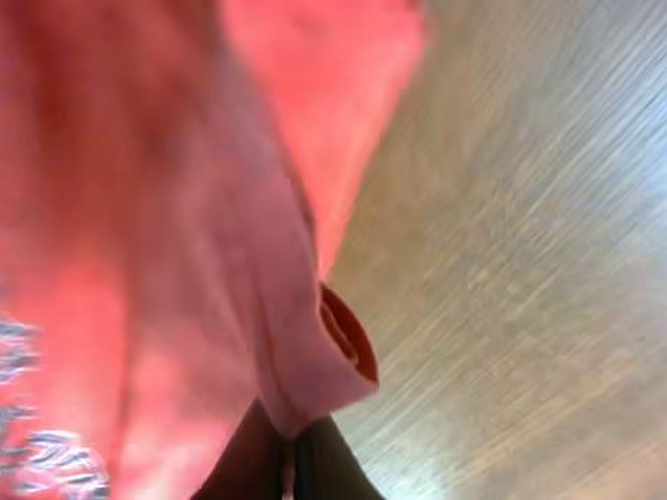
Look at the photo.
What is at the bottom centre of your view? Your dark gripper tips
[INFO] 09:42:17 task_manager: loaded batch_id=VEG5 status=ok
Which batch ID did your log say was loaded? The log gives the batch ID as VEG5.
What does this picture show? Dark gripper tips are at a fold of red fabric with a whitish pattern at the left, over a brown, wood-like surface.
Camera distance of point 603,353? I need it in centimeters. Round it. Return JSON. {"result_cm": 17}
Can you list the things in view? Red fabric, dark gripper tips, a brown surface
